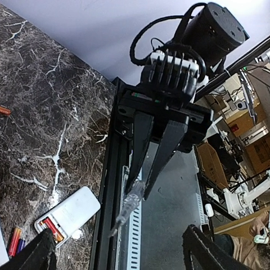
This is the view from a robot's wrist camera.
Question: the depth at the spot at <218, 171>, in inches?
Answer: Approximately 79.7 inches.

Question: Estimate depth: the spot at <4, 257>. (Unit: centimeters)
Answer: Approximately 17.2 centimeters.

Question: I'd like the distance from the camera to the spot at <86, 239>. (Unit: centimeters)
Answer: Approximately 30.2 centimeters.

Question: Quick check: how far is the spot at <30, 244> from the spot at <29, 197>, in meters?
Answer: Approximately 0.240 meters.

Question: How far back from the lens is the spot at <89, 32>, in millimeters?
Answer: Approximately 611 millimeters.

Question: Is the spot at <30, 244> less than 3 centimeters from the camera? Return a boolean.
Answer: False

